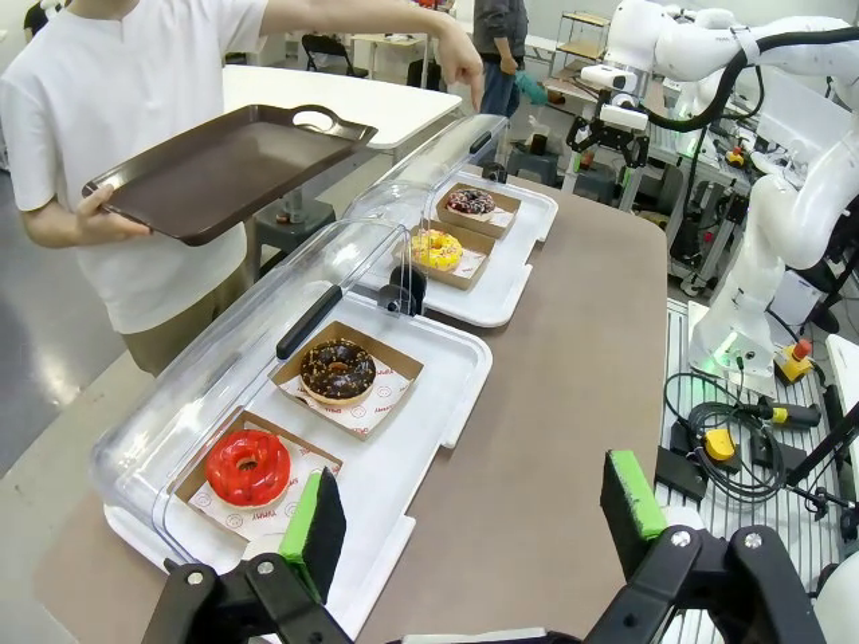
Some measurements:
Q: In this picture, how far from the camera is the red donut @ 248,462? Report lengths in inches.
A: 18.6 inches
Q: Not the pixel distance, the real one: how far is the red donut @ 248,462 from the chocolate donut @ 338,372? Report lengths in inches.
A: 6.2 inches
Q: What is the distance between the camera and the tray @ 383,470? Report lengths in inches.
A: 20.4 inches
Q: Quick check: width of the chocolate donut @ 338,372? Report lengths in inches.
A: 3.6 inches
